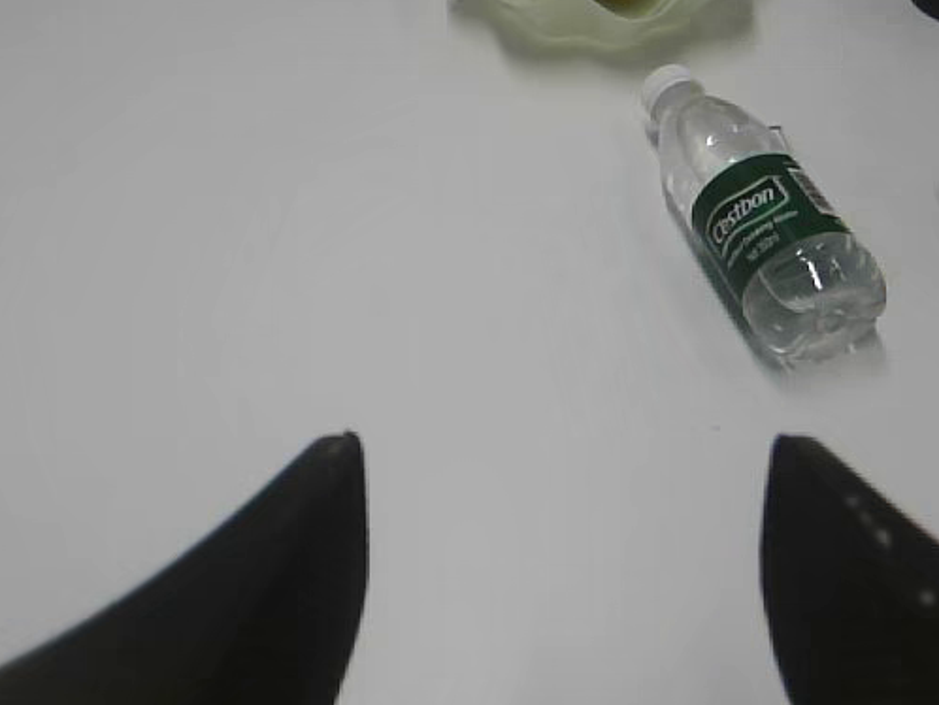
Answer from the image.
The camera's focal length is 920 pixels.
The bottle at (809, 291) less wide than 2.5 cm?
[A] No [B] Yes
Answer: A
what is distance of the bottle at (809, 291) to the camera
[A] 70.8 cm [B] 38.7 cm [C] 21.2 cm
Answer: B
